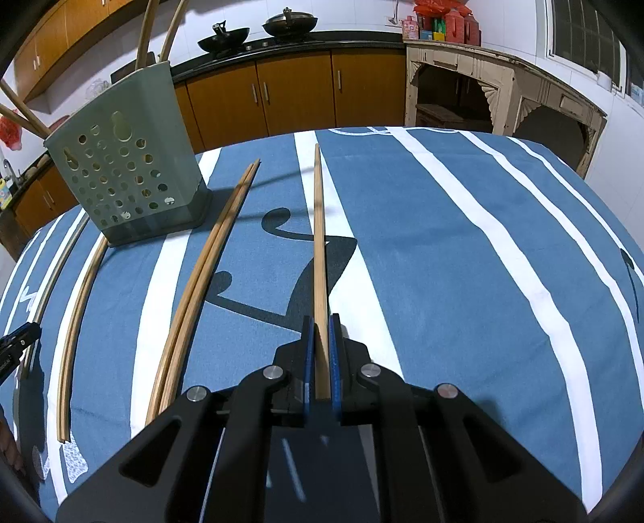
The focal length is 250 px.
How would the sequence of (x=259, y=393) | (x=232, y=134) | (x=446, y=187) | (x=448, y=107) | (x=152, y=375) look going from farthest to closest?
(x=232, y=134), (x=448, y=107), (x=446, y=187), (x=152, y=375), (x=259, y=393)

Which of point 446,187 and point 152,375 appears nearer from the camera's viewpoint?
point 152,375

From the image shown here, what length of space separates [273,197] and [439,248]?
14.8cm

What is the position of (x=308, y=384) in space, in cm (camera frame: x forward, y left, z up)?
(7.3, 0.4, -3.9)

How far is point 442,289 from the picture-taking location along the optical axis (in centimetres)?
14.3

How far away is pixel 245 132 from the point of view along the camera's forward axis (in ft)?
3.99

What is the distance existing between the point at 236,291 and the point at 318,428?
97 millimetres

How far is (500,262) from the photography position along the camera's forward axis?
15.1cm

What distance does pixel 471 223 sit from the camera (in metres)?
0.18

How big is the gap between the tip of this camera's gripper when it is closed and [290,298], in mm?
30

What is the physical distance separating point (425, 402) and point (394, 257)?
0.11 metres

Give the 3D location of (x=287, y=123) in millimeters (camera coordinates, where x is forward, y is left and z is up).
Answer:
(1223, 187, 767)

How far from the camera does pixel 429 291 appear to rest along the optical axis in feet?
0.47

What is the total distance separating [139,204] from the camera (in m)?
0.17

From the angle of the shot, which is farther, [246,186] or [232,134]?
[232,134]

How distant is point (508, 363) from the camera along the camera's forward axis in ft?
0.34

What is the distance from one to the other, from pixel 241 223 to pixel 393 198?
0.13 meters

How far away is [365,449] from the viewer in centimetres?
9.0

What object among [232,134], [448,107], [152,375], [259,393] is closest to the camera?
[259,393]

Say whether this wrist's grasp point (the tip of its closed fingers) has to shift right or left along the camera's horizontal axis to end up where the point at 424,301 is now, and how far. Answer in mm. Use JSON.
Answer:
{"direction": "right", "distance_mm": 60}

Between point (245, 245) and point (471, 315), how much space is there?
163mm

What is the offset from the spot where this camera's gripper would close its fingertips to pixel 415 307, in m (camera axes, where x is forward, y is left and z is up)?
(0.007, -0.054, 0.009)

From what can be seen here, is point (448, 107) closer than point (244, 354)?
No

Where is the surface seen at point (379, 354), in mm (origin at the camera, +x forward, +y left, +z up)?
(121, -30, -48)

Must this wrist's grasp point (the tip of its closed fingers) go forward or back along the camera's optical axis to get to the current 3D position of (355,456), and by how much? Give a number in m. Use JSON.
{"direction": "back", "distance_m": 0.042}

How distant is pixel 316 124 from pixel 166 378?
142.2cm

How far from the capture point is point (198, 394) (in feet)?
0.20
